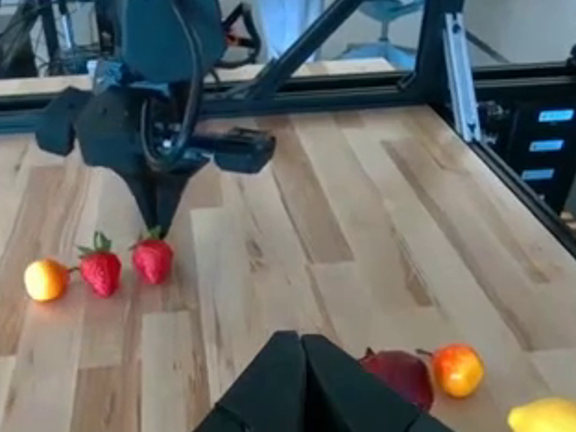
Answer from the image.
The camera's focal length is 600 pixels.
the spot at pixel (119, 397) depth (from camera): 37.3 centimeters.
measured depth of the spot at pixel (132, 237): 52.8 centimeters.
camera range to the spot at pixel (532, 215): 58.0 centimeters.
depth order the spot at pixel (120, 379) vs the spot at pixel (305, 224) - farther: The spot at pixel (305, 224).
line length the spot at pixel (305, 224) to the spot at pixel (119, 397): 24.5 centimeters.
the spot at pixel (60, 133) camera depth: 46.0 centimeters.
